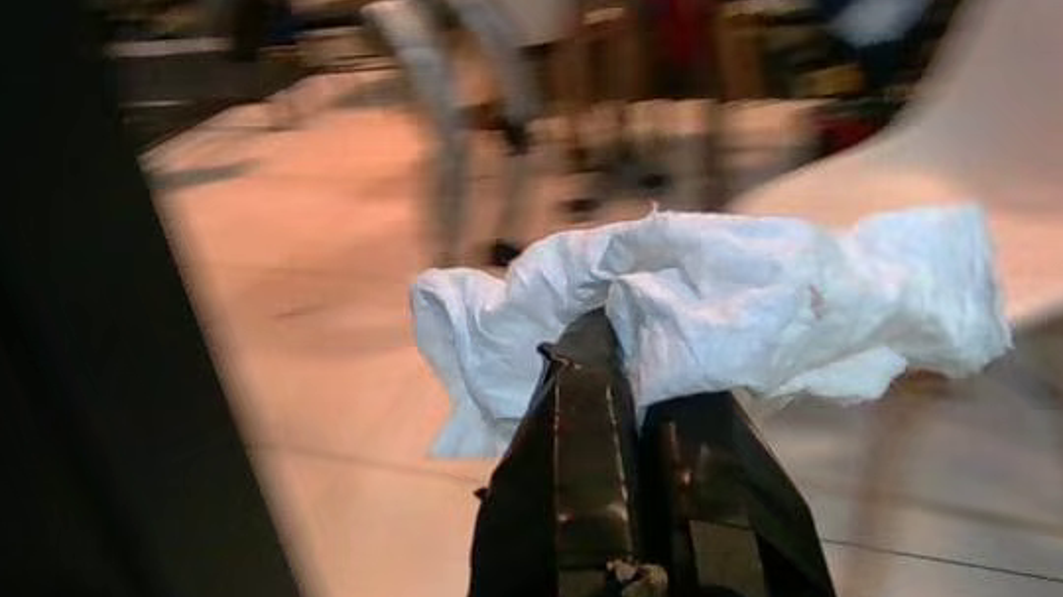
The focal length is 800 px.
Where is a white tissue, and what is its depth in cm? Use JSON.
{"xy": [721, 302], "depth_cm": 8.7}
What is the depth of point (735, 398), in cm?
8.1
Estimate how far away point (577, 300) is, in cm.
10.6
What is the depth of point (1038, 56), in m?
0.864
